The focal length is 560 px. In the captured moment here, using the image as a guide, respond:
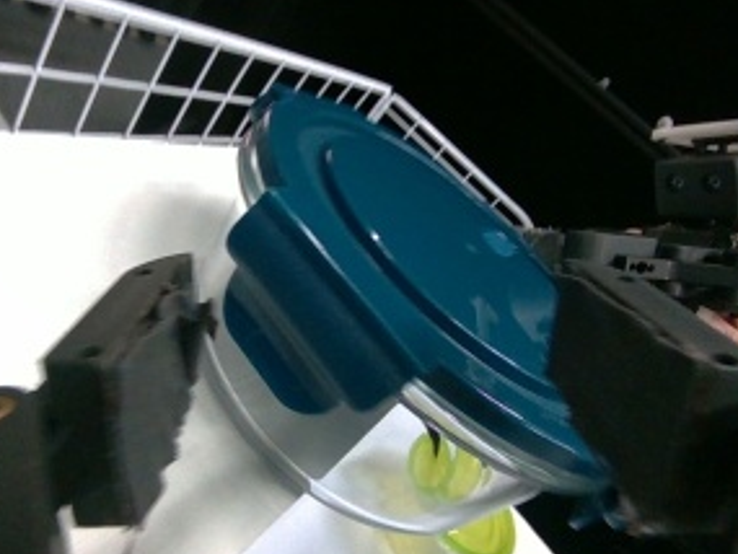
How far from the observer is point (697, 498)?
3.08 inches

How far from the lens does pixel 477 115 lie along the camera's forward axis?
1.228m

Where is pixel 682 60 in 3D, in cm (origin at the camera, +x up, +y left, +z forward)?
(39.5, -56.8, 106.8)

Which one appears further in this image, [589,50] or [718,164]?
[589,50]

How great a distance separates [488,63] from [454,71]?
0.073m

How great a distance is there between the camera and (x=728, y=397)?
0.244ft

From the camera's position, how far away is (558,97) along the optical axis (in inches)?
45.41

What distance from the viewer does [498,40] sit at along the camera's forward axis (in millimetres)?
1192

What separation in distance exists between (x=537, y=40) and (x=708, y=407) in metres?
1.227

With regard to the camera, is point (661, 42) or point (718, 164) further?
point (661, 42)

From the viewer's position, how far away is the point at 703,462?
7.7 centimetres

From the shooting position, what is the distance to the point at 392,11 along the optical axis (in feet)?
4.212

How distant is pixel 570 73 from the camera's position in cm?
113.7

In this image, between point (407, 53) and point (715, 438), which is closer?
point (715, 438)

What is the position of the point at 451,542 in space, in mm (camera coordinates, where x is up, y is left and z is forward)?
(-189, -58, 405)

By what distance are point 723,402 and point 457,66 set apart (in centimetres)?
126.3

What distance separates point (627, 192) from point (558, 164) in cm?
14.2
